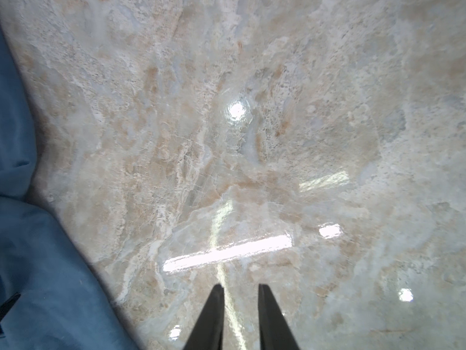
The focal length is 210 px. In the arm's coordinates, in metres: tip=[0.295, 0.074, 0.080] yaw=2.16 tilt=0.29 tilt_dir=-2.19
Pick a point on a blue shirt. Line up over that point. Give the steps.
Blue shirt: pixel (8, 247)
Spot straight below the gripper: (258, 227)
Gap right in the picture ~ -0.215 m
Gap up in the picture ~ -0.023 m
Picture right, in the arm's axes = (cos(yaw), sin(yaw)) = (cos(2.16), sin(2.16)) = (-0.556, 0.831)
Picture up, in the arm's axes = (-sin(yaw), cos(yaw)) = (-0.831, -0.556)
Move = gap right * picture right + gap up * picture up = -0.215 * (-0.556, 0.831) + (-0.023) * (-0.831, -0.556) = (0.139, -0.166) m
New position = tip + move = (0.295, 0.074) + (0.139, -0.166) = (0.434, -0.092) m
Length of the move = sqrt(0.139**2 + (-0.166)**2) = 0.217 m
Lined up before the move (within 0.02 m)? 0.217 >= 0.02, so no
